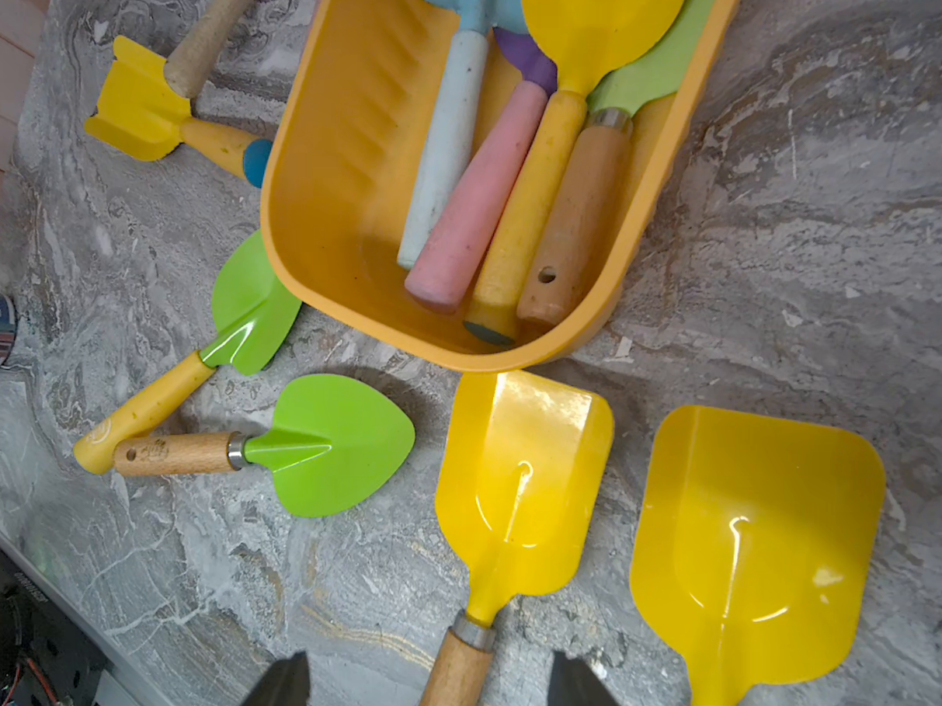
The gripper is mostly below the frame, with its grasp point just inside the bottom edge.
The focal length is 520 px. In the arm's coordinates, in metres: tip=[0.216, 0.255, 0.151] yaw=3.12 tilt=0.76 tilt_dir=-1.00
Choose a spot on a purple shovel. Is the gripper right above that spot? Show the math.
Purple shovel: at (439, 280)
Where the gripper would land: (593, 566)
Error right in the picture ≈ -0.052 m
Error up in the picture ≈ 0.112 m
Picture right, in the arm's axes = (cos(yaw), sin(yaw)) = (cos(3.12), sin(3.12)) = (-1.000, 0.022)
Picture up, in the arm's axes = (-sin(yaw), cos(yaw)) = (-0.022, -1.000)
Move = error right × picture right + error up × picture up = -0.052 × (-1.000, 0.022) + 0.112 × (-0.022, -1.000) = (0.050, -0.113) m
Target = tip + move = (0.216, 0.255) + (0.050, -0.113) = (0.266, 0.142) m
Length of the move = √(0.050² + (-0.113)²) = 0.124 m
Lined up (within 0.02 m)? 0.124 ≥ 0.02, so no
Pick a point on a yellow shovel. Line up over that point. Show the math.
Yellow shovel: at (765, 494)
Where the gripper would land: (593, 566)
Error right in the picture ≈ 0.062 m
Error up in the picture ≈ 0.029 m
Picture right, in the arm's axes = (cos(yaw), sin(yaw)) = (cos(3.12), sin(3.12)) = (-1.000, 0.022)
Picture up, in the arm's axes = (-sin(yaw), cos(yaw)) = (-0.022, -1.000)
Move = error right × picture right + error up × picture up = 0.062 × (-1.000, 0.022) + 0.029 × (-0.022, -1.000) = (-0.063, -0.028) m
Target = tip + move = (0.216, 0.255) + (-0.063, -0.028) = (0.153, 0.227) m
Length of the move = √((-0.063)² + (-0.028)²) = 0.069 m
Already lined up (within 0.02 m)? 0.069 ≥ 0.02, so no
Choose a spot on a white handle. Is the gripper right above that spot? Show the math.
White handle: at (454, 118)
Where the gripper would land: (593, 566)
Error right in the picture ≈ -0.047 m
Error up in the picture ≈ 0.185 m
Picture right, in the arm's axes = (cos(yaw), sin(yaw)) = (cos(3.12), sin(3.12)) = (-1.000, 0.022)
Picture up, in the arm's axes = (-sin(yaw), cos(yaw)) = (-0.022, -1.000)
Move = error right × picture right + error up × picture up = -0.047 × (-1.000, 0.022) + 0.185 × (-0.022, -1.000) = (0.043, -0.186) m
Target = tip + move = (0.216, 0.255) + (0.043, -0.186) = (0.259, 0.069) m
Length of the move = √(0.043² + (-0.186)²) = 0.191 m
Lined up (within 0.02 m)? 0.191 ≥ 0.02, so no
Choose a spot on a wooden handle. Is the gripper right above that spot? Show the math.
Wooden handle: at (449, 700)
Where the gripper would land: (593, 566)
Error right in the picture ≈ -0.057 m
Error up in the picture ≈ -0.051 m
Picture right, in the arm's axes = (cos(yaw), sin(yaw)) = (cos(3.12), sin(3.12)) = (-1.000, 0.022)
Picture up, in the arm's axes = (-sin(yaw), cos(yaw)) = (-0.022, -1.000)
Move = error right × picture right + error up × picture up = -0.057 × (-1.000, 0.022) + (-0.051) × (-0.022, -1.000) = (0.058, 0.050) m
Target = tip + move = (0.216, 0.255) + (0.058, 0.050) = (0.274, 0.305) m
Length of the move = √(0.058² + 0.050²) = 0.077 m
Lined up (within 0.02 m)? 0.077 ≥ 0.02, so no
